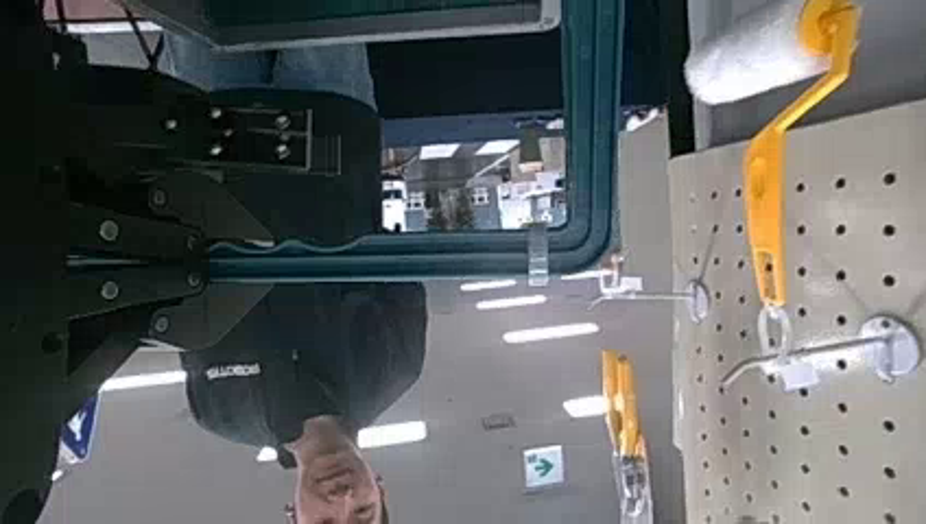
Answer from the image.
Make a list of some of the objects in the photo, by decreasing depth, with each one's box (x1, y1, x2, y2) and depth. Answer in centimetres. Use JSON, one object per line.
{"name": "ceiling light", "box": [476, 295, 546, 310], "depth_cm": 417.8}
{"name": "ceiling light", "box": [502, 323, 601, 345], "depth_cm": 400.5}
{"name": "ceiling light", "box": [563, 395, 607, 417], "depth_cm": 368.4}
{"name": "ceiling light", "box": [358, 421, 428, 450], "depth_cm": 360.8}
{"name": "ceiling light", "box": [100, 371, 186, 391], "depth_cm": 336.4}
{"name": "yellow handled tool", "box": [603, 352, 642, 456], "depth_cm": 44.0}
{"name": "metal pegboard hook", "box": [721, 314, 922, 389], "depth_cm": 26.8}
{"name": "yellow paint roller", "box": [686, 0, 858, 308], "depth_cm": 21.5}
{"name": "yellow handled tool", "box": [745, 0, 858, 306], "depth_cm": 20.8}

